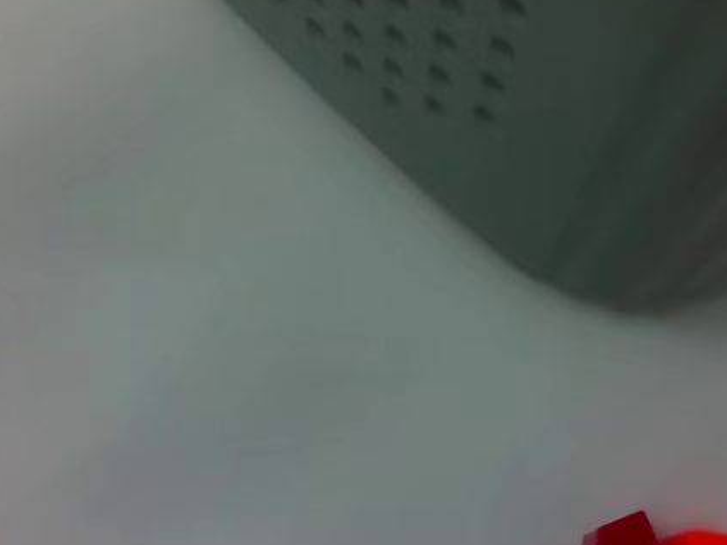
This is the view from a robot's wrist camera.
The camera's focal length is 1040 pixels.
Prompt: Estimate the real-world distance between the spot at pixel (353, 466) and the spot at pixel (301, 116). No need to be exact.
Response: Approximately 8 centimetres.

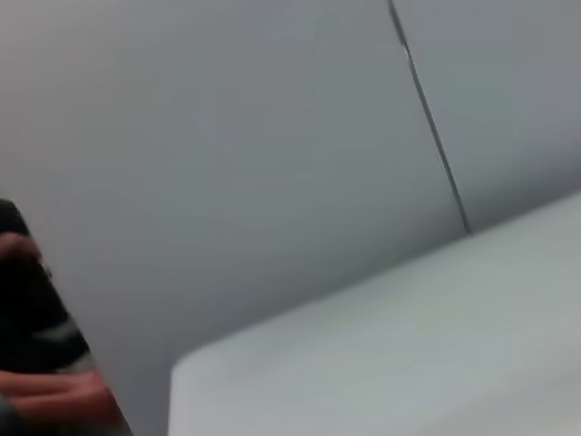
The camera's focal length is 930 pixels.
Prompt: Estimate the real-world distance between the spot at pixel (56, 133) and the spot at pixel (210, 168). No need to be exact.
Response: Approximately 15 centimetres.

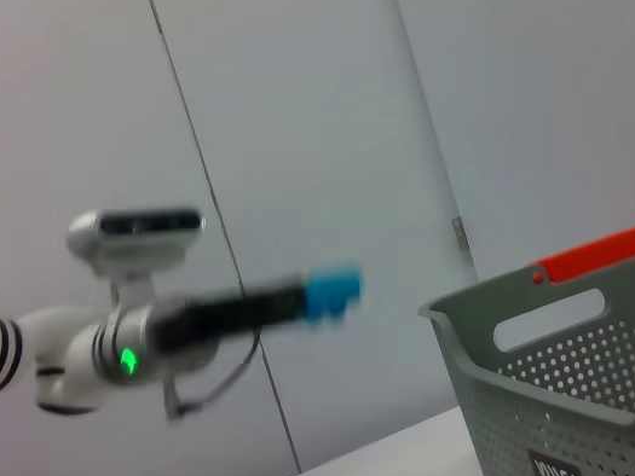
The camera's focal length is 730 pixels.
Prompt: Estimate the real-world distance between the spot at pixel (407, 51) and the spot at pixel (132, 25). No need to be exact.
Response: Approximately 35 centimetres.

